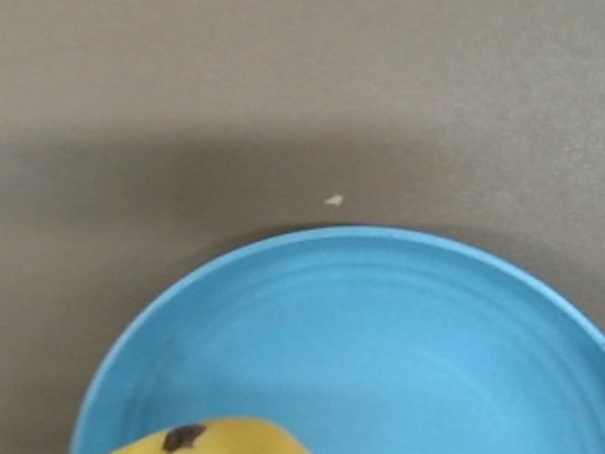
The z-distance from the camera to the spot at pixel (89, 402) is 24.3 cm.
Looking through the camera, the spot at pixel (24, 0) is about 25.6 cm away.
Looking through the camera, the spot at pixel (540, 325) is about 23.2 cm away.
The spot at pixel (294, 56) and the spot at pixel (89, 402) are 13.2 cm apart.
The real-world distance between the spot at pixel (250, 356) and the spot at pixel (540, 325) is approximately 9.4 cm.
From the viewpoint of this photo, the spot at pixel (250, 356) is 25.2 cm away.
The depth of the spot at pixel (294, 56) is 24.6 cm.
